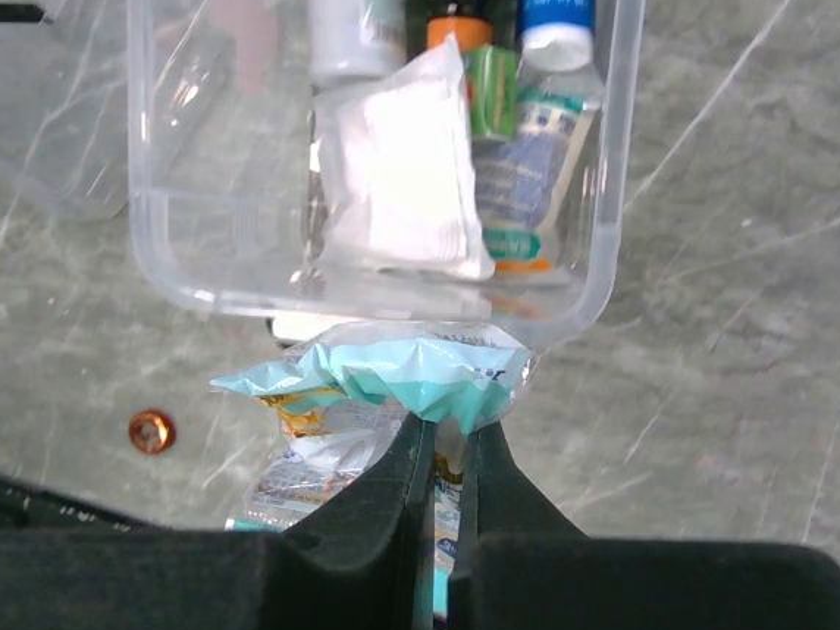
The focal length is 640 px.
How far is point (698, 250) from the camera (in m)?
0.307
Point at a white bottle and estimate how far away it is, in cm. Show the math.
Location: (342, 50)
Opposite edges: (310, 41), (404, 41)
Span in the image = 404 - 310 = 94 px
Physical span ≈ 4.1 cm
Depth = focal length × physical span / span in the image = 640 × 4.1 / 94 = 27.9 cm
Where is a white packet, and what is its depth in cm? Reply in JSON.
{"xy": [389, 124], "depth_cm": 26.7}
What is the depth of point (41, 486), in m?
0.393
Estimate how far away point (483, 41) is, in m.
0.274
